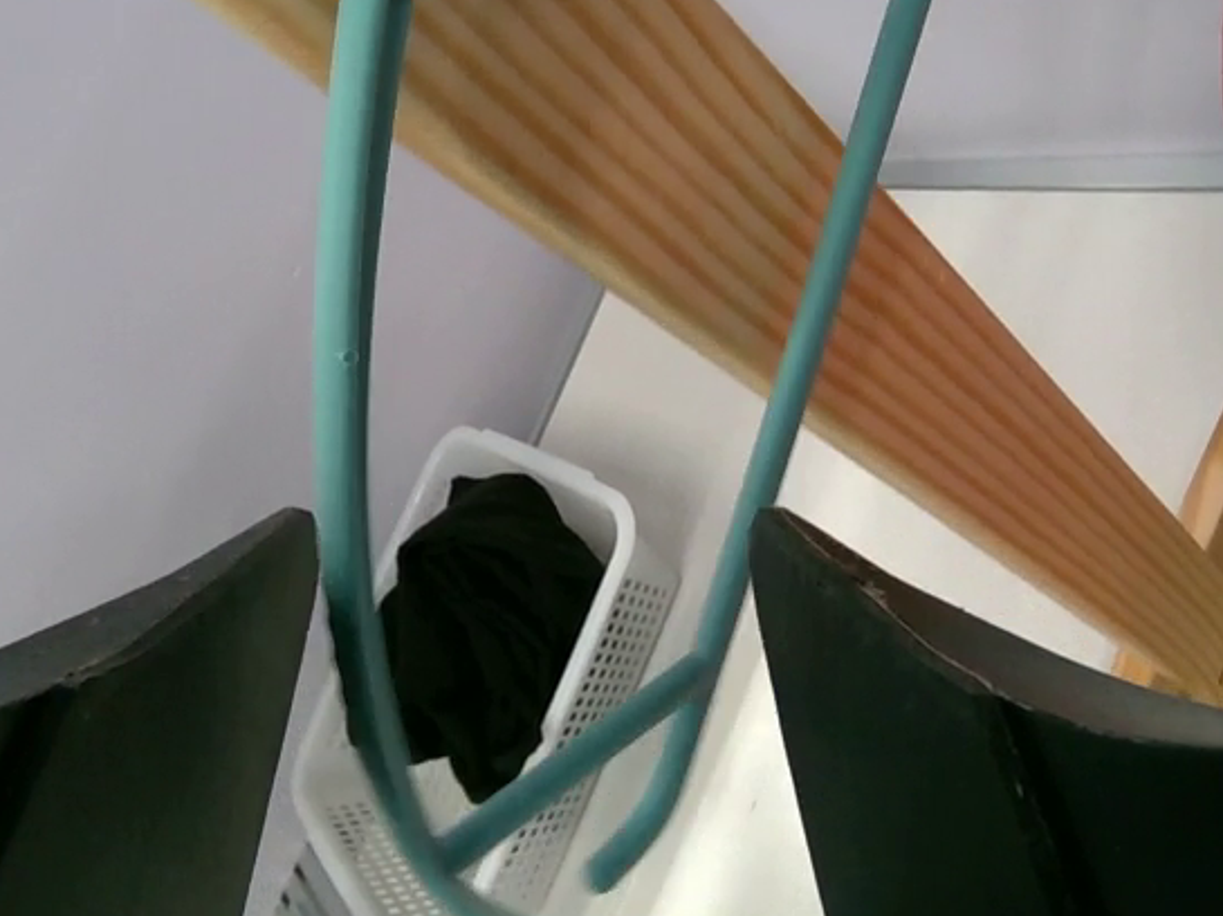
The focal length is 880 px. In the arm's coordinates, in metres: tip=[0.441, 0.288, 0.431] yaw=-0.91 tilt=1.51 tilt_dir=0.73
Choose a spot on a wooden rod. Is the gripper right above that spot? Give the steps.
Wooden rod: pixel (582, 88)
Going straight down, the gripper lands at: (1179, 822)
Offset right in the picture ≈ 0.042 m (measured parallel to the ground, though from here the point appears left of the landing spot)
Offset up in the picture ≈ 0.044 m
Picture right, in the arm's axes = (cos(yaw), sin(yaw)) = (cos(-0.91), sin(-0.91)) = (0.614, -0.790)
Picture up, in the arm's axes = (-sin(yaw), cos(yaw)) = (0.790, 0.614)
Move = offset right × picture right + offset up × picture up = 0.042 × (0.614, -0.790) + 0.044 × (0.790, 0.614) = (0.061, -0.006) m
New position = tip + move = (0.441, 0.288) + (0.061, -0.006) = (0.502, 0.282) m
Distance to move = √(0.061² + (-0.006)²) = 0.061 m
Lined up (within 0.02 m)? 0.061 ≥ 0.02, so no
